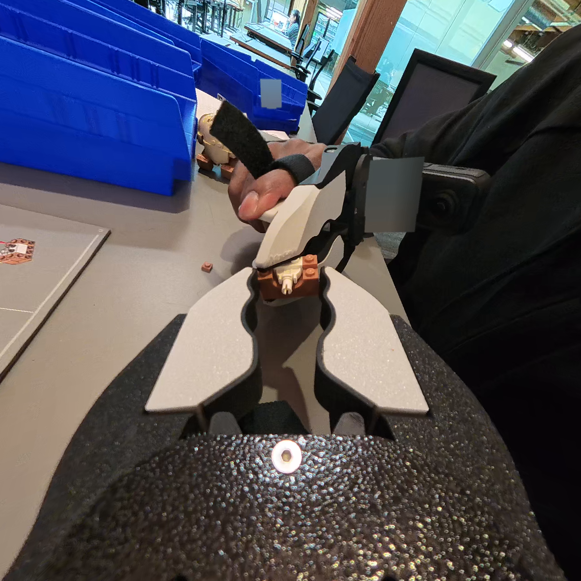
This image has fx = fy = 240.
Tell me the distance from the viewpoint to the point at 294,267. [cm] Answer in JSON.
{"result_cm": 13.0}
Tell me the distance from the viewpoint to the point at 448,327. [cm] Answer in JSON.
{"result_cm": 23.7}
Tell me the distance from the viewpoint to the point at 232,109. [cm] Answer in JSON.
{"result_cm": 15.4}
